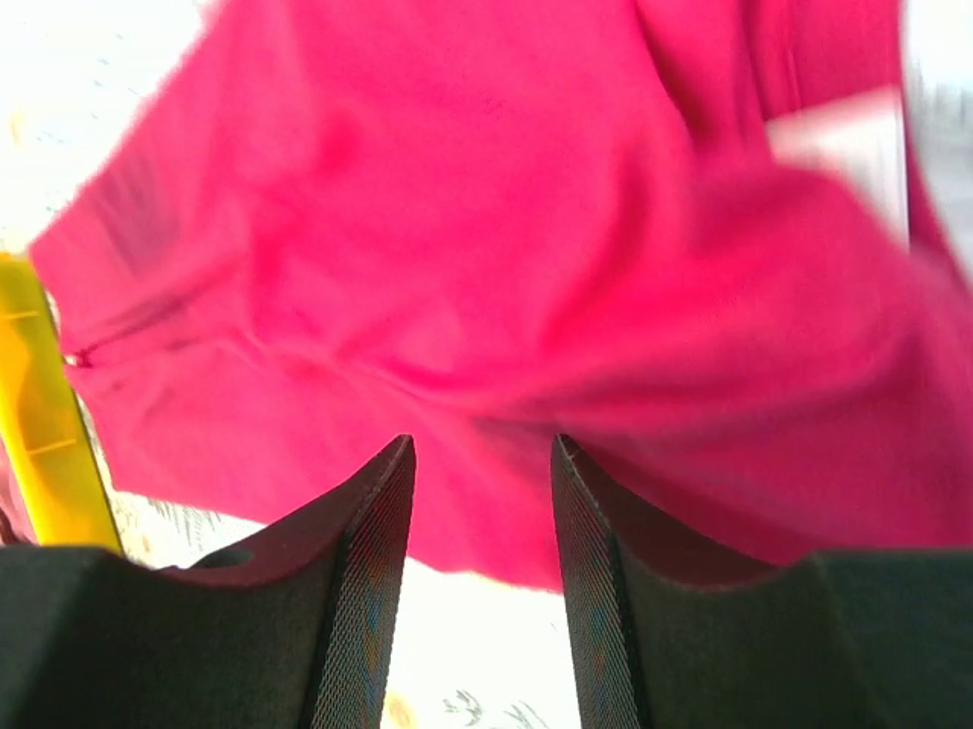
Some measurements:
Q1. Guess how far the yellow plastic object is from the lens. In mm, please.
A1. 546

